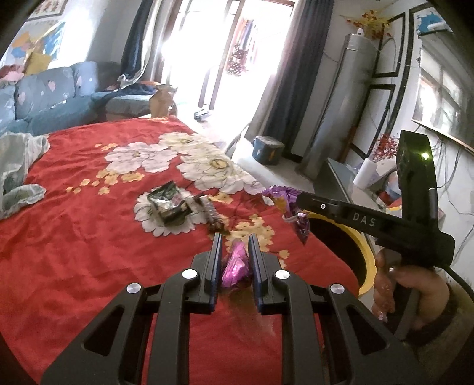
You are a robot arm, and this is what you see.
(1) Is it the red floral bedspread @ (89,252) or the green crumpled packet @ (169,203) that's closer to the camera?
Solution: the red floral bedspread
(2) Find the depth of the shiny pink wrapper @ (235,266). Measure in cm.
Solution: 9.2 cm
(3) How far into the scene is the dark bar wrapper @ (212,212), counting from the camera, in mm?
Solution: 257 mm
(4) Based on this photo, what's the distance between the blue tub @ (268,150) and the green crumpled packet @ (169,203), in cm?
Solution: 172.2 cm
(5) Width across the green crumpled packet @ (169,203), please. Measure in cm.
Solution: 4.8 cm
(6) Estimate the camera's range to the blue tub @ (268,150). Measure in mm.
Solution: 1844 mm
